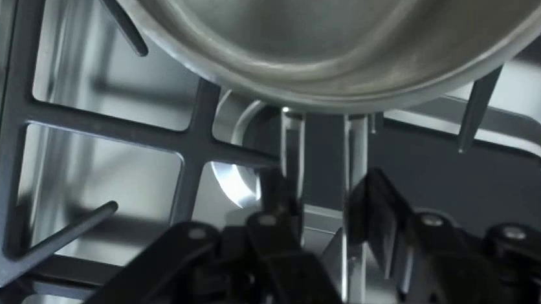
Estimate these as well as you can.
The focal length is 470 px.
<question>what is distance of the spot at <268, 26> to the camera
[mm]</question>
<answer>approx. 195 millimetres</answer>
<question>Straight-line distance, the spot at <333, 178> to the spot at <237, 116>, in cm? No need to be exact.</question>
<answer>approx. 8 centimetres</answer>
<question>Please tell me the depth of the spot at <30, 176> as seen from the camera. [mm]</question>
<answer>approx. 273 millimetres</answer>
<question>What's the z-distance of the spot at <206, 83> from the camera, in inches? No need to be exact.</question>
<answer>approx. 10 inches</answer>
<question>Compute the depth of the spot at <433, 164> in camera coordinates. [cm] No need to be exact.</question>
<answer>approx. 33 centimetres</answer>
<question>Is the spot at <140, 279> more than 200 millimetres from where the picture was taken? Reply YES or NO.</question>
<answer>NO</answer>
